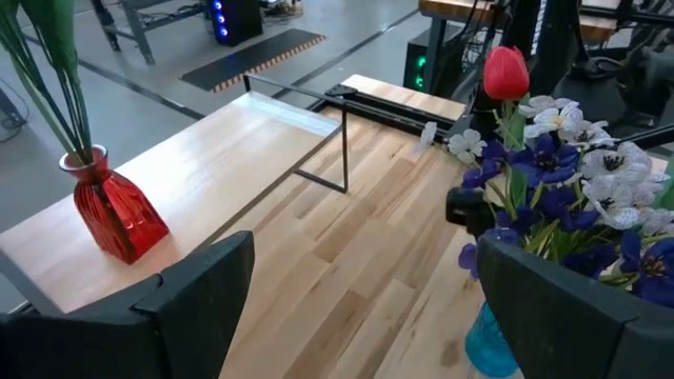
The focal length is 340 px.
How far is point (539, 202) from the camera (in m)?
0.214
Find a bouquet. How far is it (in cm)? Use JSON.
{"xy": [581, 210], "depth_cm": 20.2}
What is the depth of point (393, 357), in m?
0.412
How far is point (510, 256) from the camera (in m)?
0.091
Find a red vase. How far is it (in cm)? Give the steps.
Position in the image: (122, 220)
Edge pixels: (83, 219), (133, 184)
Size in the image = √((133 - 83)² + (219 - 184)²) = 61 px
True size ≈ 5.6 cm
Distance = focal length × true size / size in the image = 340 × 5.6 / 61 = 31.2 cm
